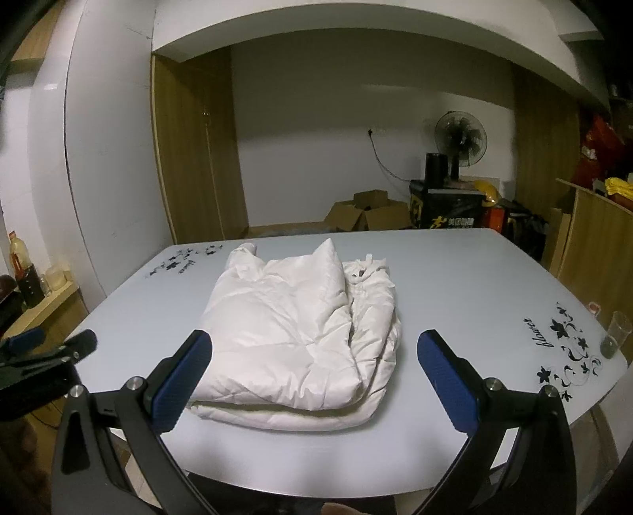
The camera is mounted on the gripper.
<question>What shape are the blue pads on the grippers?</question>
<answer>Long, narrow rectangles with rounded ends</answer>
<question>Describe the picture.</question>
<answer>A folded white quilted item lies on a white table with black floral designs, with two dark gripper arms in front and a fan, boxes and wooden cabinets behind.</answer>
<question>Tell me the distance from the camera to the spot at pixel (470, 176). No need to be exact.</question>
<answer>About 1.7 m.</answer>
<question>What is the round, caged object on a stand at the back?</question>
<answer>It is an electric fan.</answer>
